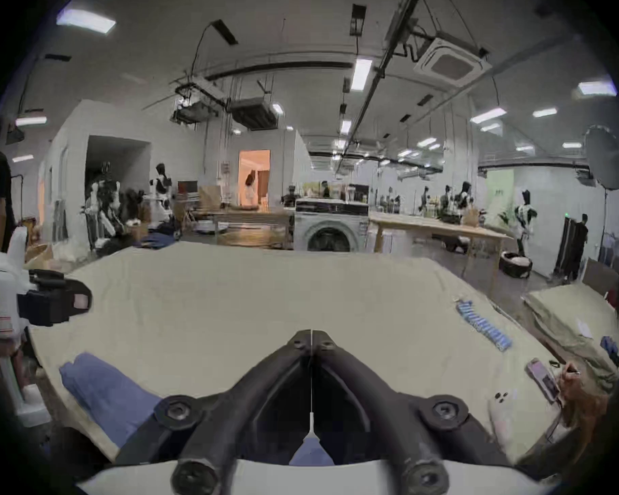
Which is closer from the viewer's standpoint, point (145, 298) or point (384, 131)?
point (145, 298)

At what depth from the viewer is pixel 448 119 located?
14.545ft

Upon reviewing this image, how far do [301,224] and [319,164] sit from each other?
6.913m

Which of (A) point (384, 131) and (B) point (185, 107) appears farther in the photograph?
(A) point (384, 131)

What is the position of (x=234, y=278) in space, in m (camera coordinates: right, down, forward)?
(-0.294, 0.120, 0.714)

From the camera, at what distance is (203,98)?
3.956 metres

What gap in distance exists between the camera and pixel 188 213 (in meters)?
4.091

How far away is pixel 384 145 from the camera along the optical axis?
23.796 ft

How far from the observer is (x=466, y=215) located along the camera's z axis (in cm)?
186.7

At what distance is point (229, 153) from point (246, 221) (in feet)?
18.373

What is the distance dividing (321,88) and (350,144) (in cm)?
267.0

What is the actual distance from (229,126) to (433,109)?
693.6 cm

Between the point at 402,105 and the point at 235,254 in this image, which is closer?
the point at 235,254

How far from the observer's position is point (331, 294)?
25.38 inches

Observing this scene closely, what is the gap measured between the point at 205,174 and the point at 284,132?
2.957 m

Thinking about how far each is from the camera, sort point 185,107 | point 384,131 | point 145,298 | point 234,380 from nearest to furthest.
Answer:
1. point 234,380
2. point 145,298
3. point 185,107
4. point 384,131

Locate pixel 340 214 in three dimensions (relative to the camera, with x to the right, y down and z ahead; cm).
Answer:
(23.6, -25.3, 146.4)

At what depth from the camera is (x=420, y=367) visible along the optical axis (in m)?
0.322

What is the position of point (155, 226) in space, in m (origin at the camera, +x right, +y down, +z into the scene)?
(-2.983, -0.405, 2.963)

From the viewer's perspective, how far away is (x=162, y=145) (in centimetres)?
370.5

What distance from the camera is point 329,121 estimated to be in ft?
22.905

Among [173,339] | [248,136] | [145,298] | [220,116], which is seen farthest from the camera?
[248,136]

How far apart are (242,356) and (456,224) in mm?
2333
